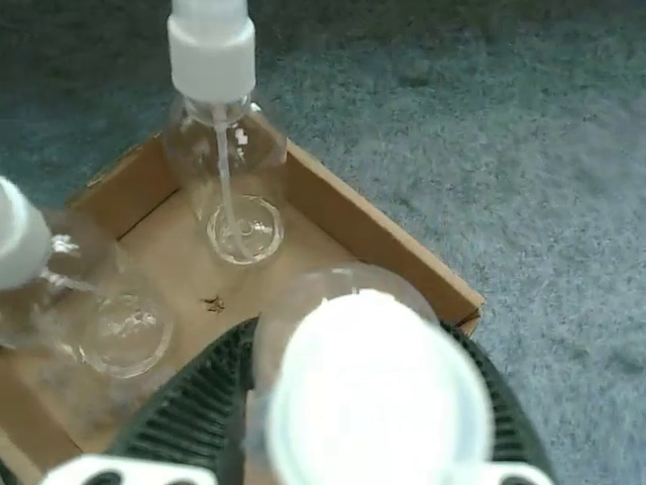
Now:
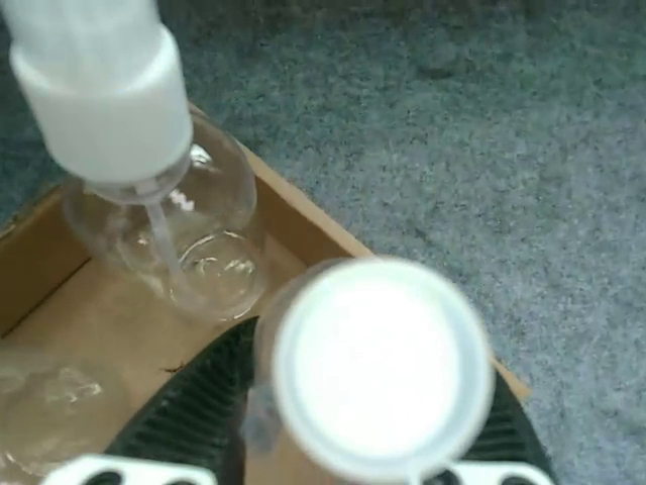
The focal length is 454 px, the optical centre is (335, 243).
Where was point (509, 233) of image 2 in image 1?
[474, 203]
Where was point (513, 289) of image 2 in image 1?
[477, 245]
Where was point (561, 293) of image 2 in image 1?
[517, 249]
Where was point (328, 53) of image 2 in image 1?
[330, 65]
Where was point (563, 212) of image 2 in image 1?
[518, 188]
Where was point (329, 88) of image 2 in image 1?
[331, 92]
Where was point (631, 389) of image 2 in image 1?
[573, 322]
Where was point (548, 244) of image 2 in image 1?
[505, 211]
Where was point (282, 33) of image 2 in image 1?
[293, 51]
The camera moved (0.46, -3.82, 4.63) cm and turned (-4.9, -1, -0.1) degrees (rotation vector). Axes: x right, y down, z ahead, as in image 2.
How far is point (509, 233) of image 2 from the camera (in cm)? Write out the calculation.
Same point in image 1: (474, 203)
Lens distortion: small
With the camera's turn undone = (474, 203) rotated by (4.9, 1, 0.1) degrees = (484, 163)
Shift in y = 163 - 233 = -70 px
Pixels from centre = 163 - 243 = -80 px
Depth = (focal length * move down - pixels from centre * move ahead) / shift = (454 * (-3.82) - (-80) * 4.63) / (-70) = (-1734.28 - (-370.4)) / (-70) = -1363.88 / (-70) = 19.5 cm
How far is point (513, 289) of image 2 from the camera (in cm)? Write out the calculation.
Same point in image 1: (477, 245)
Lens distortion: small
With the camera's turn undone = (477, 245) rotated by (4.9, 1, 0.1) degrees = (486, 206)
Shift in y = 206 - 289 = -83 px
Pixels from centre = 206 - 243 = -37 px
Depth = (focal length * move down - pixels from centre * move ahead) / shift = (454 * (-3.82) - (-37) * 4.63) / (-83) = (-1734.28 - (-171.31)) / (-83) = -1562.97 / (-83) = 18.8 cm
